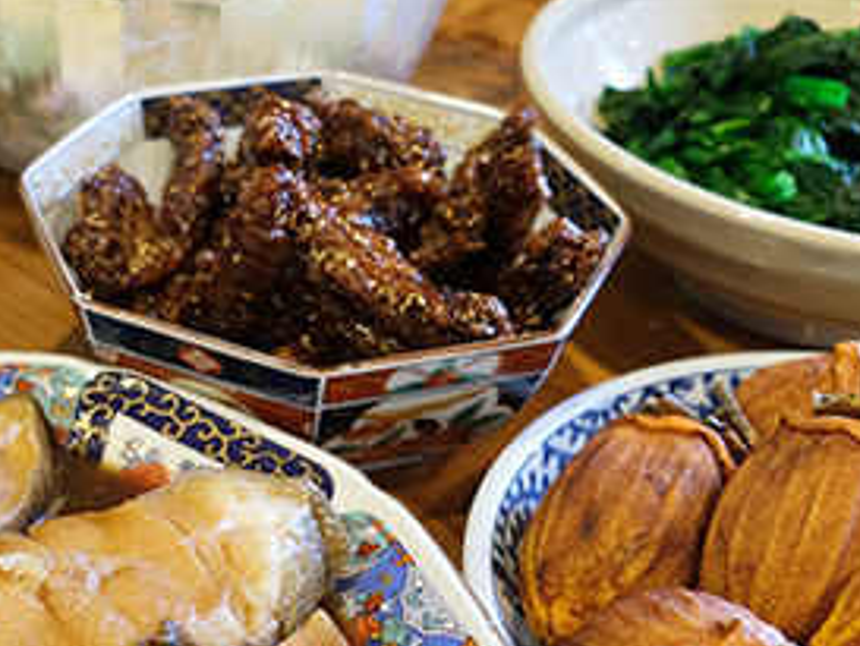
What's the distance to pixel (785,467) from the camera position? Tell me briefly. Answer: Looks like 41.8 cm.
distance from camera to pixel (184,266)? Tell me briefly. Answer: 49.4 cm or so.
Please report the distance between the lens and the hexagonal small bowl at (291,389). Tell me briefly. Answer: It's 46.0 cm away.
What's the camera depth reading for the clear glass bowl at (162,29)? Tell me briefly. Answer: I'd say 57.5 cm.
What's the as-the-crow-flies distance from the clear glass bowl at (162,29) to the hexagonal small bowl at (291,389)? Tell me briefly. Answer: About 16.6 cm, straight-line.
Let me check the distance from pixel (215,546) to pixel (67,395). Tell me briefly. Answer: roughly 8.0 cm
